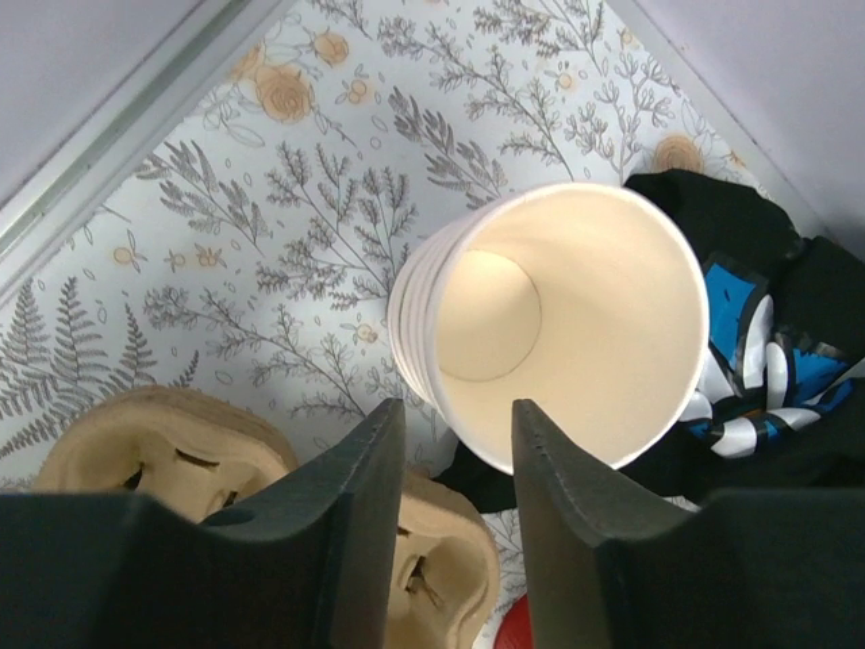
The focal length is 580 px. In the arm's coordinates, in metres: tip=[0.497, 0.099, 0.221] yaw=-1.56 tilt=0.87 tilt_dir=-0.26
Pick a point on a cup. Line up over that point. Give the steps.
Cup: at (548, 307)
Going straight down, the gripper lands at: (443, 394)
Gap right in the picture: about 0.072 m
Gap up in the picture: about 0.024 m
Picture right, in the arm's axes = (cos(yaw), sin(yaw)) = (cos(-1.56), sin(-1.56)) = (0.011, -1.000)
Picture up, in the arm's axes = (-sin(yaw), cos(yaw)) = (1.000, 0.011)
Move = gap right * picture right + gap up * picture up = 0.072 * (0.011, -1.000) + 0.024 * (1.000, 0.011) = (0.025, -0.072) m
Target = tip + move = (0.497, 0.099) + (0.025, -0.072) = (0.522, 0.027) m
Distance to move = sqrt(0.025^2 + (-0.072)^2) = 0.076 m
Lined up already (within 0.02 m)? 0.076 >= 0.02, so no
